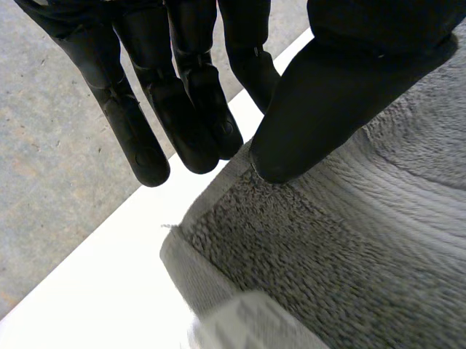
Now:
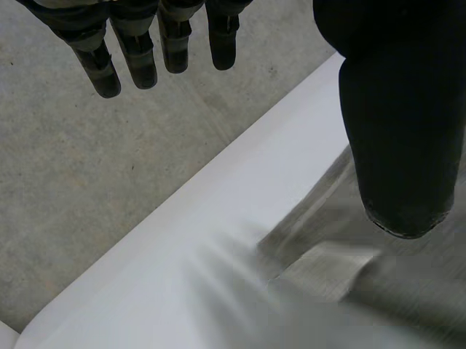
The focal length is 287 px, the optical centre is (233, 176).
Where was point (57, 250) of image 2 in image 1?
[11, 252]
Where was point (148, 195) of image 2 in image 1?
[119, 181]
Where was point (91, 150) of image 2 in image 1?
[46, 130]
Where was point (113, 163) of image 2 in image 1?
[75, 145]
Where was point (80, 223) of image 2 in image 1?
[39, 218]
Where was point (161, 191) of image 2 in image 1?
[135, 176]
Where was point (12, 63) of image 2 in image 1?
out of view
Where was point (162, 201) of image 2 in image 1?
[136, 187]
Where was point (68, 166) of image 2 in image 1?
[17, 149]
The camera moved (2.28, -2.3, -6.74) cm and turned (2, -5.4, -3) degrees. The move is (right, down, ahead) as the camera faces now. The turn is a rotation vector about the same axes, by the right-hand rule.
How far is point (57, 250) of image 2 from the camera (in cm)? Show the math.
Same point in image 1: (11, 252)
Lens distortion: small
Corrected for the turn = (11, 252) rotated by (-2, 5.4, 3) degrees = (46, 247)
Parallax in x = 46 - 57 = -11 px
Pixels from centre = 46 - 233 = -187 px
Depth = (focal length * move right - pixels from centre * move ahead) / parallax = (287 * 2.28 - (-187) * (-6.74)) / (-11) = (654.36 - 1260.38) / (-11) = -606.02 / (-11) = 55.1 cm
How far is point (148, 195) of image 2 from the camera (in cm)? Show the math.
Same point in image 1: (119, 181)
Lens distortion: small
Corrected for the turn = (119, 181) rotated by (-2, 5.4, 3) degrees = (149, 186)
Parallax in y = 186 - 195 = -9 px, too small to triangulate
Depth ~ 62.8 cm
